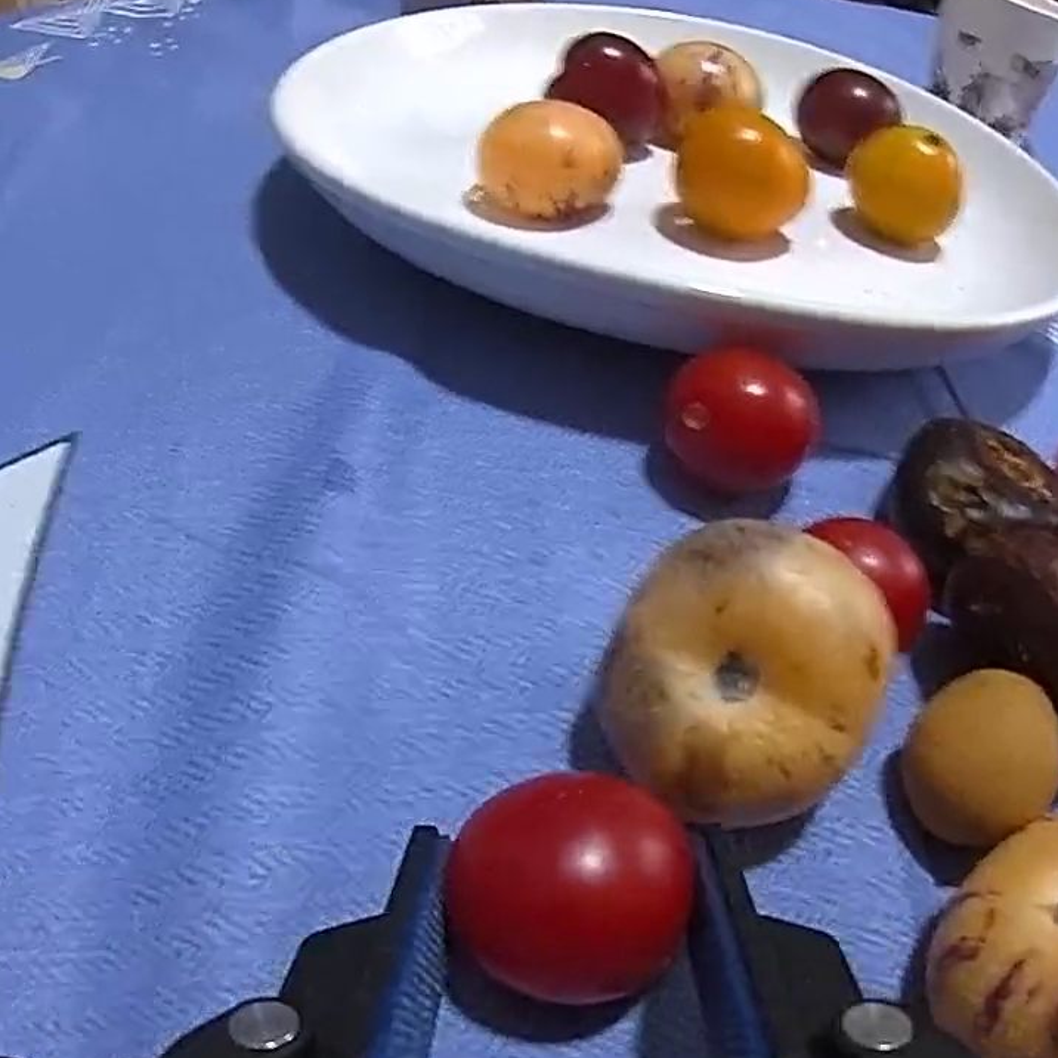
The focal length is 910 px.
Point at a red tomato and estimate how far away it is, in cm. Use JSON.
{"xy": [569, 885], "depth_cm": 10.4}
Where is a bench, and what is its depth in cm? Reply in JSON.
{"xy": [135, 427], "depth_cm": 18.1}
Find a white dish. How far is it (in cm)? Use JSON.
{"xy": [417, 99], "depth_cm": 27.1}
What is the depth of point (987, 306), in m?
0.228
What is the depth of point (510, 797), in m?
0.114
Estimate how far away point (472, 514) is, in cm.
17.3
